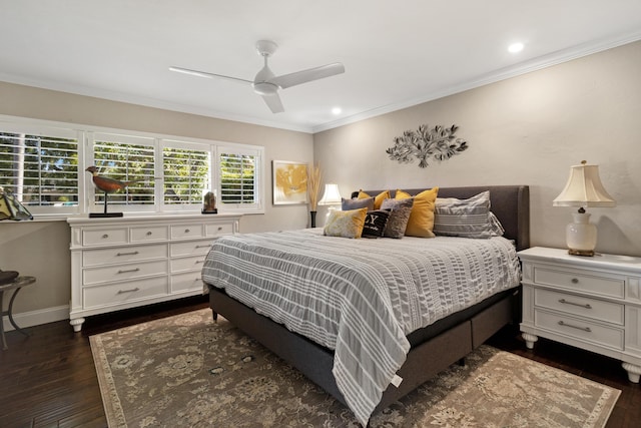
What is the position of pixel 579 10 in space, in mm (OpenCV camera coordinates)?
(1781, -1398, 2152)

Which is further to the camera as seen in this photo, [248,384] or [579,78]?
[579,78]

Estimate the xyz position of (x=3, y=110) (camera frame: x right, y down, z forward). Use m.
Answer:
(-3.14, -1.02, 3.10)

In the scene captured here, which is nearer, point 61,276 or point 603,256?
point 603,256

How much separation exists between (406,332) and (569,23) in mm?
2550

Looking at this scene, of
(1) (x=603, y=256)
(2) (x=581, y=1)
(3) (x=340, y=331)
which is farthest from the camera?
(1) (x=603, y=256)

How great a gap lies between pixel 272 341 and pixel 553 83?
3299 mm

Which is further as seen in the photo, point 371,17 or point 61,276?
point 61,276

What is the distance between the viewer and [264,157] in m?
4.99

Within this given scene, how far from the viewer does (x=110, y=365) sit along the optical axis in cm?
234

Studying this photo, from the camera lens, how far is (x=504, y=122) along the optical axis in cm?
320

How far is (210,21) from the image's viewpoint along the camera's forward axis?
2238 mm

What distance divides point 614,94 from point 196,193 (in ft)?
14.8

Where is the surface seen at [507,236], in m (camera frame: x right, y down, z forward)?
(1.80, 0.21, 3.02)

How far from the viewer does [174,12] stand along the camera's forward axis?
6.99 feet

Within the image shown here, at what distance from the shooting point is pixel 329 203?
190 inches

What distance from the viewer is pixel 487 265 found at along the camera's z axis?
240 centimetres

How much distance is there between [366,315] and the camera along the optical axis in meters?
1.54

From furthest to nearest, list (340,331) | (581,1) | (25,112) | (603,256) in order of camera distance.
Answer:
1. (25,112)
2. (603,256)
3. (581,1)
4. (340,331)

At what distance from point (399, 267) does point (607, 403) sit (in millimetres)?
1479

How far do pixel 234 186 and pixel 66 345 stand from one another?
105 inches

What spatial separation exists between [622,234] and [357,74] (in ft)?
8.86

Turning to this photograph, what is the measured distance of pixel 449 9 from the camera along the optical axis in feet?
6.99
